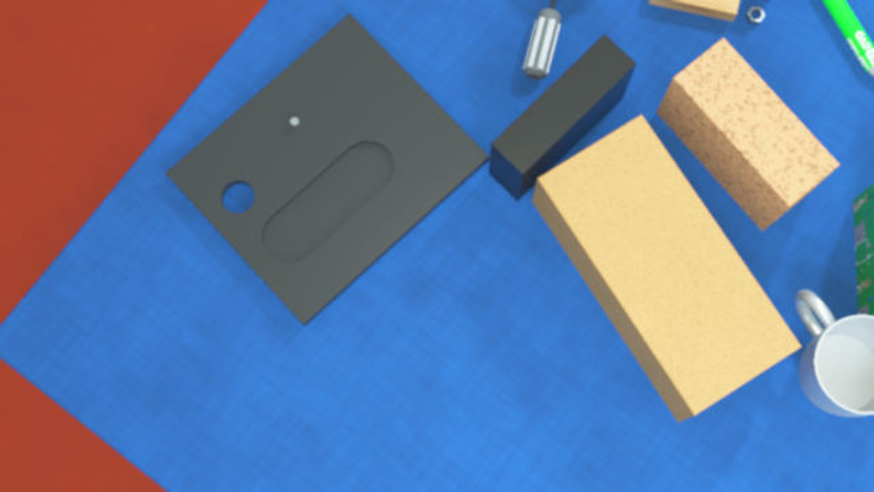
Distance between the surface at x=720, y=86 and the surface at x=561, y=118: 12.2 cm
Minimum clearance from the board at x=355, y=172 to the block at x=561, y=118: 0.7 cm
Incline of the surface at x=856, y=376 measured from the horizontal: 0°
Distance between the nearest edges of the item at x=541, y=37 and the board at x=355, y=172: 6.9 cm
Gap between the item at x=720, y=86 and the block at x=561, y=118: 2.9 cm
